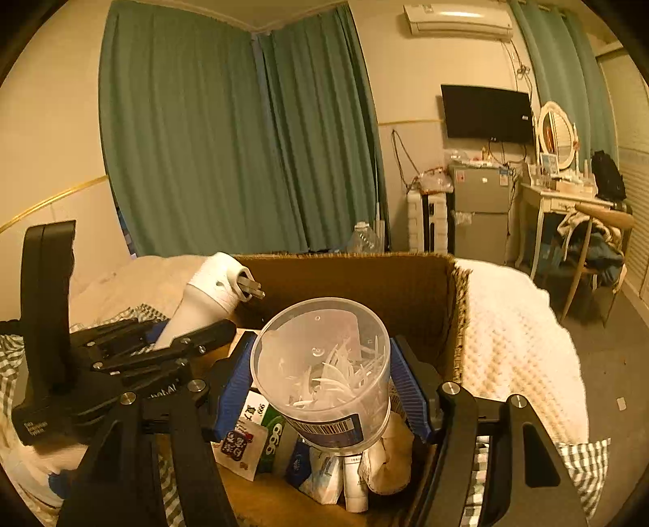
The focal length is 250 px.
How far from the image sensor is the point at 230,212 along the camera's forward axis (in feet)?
5.16

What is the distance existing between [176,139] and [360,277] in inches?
56.05

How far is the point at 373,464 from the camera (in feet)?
0.50

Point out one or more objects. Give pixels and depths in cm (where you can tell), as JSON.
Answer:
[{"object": "clear plastic tub", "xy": [324, 365]}, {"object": "green pack", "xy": [273, 439], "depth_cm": 18.4}]

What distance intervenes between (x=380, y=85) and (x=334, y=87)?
387 millimetres

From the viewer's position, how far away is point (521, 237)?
1433mm

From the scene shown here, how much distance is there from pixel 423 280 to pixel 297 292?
0.13 metres

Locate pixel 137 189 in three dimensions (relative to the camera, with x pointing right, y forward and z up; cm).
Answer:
(-91.5, 91.6, 40.3)

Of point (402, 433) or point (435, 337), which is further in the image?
point (435, 337)

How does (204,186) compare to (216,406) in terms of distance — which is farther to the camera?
(204,186)

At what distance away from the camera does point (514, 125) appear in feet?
3.77

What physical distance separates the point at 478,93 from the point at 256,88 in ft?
5.78

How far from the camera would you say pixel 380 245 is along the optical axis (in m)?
1.72

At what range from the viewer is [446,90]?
125.2 centimetres

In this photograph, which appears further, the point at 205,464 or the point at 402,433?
the point at 402,433

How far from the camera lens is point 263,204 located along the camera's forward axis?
1940 millimetres

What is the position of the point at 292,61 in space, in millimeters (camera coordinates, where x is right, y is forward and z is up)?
(-285, 1594, 1845)

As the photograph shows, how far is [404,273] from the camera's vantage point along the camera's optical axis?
8.36 inches
